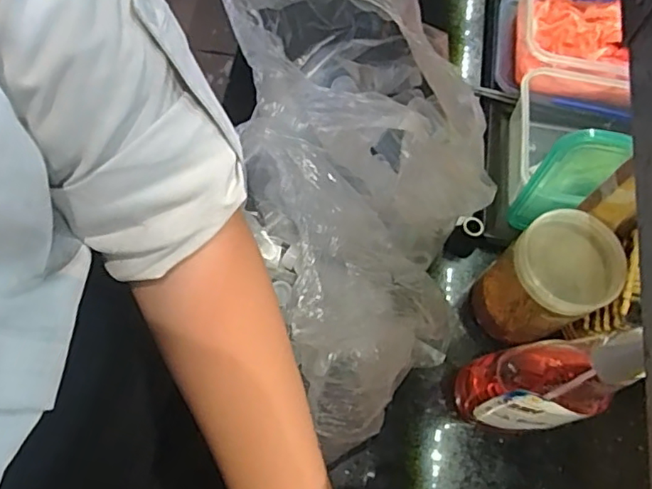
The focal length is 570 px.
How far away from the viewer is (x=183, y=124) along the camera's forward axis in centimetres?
27.1

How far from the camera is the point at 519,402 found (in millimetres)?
459

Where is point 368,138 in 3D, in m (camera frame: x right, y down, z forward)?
(0.033, -0.082, 0.441)

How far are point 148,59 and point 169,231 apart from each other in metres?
0.084

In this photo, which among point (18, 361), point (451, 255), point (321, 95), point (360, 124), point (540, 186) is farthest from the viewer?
point (451, 255)

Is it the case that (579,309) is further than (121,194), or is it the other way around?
(579,309)

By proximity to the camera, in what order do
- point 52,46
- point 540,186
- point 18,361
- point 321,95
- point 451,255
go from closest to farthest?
point 52,46 → point 18,361 → point 321,95 → point 540,186 → point 451,255

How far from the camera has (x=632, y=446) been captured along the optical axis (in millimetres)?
574

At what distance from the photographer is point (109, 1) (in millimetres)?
233

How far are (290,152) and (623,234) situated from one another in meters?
0.302

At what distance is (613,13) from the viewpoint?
705 millimetres

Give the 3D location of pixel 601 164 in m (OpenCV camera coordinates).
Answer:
(0.301, -0.087, 0.623)

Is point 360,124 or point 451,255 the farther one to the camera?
point 451,255

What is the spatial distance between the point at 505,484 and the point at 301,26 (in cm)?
51.4

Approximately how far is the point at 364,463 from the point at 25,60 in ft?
1.487

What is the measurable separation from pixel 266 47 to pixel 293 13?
111 mm

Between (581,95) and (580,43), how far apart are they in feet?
0.220

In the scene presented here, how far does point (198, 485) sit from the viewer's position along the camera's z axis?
0.533 m

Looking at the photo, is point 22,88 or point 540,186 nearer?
point 22,88

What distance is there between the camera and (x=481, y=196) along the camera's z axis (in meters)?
0.465

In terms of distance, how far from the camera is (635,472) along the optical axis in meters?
0.563

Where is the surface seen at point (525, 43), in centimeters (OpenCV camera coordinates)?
(24.3, -24.5, 69.6)

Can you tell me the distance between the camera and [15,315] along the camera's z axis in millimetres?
268
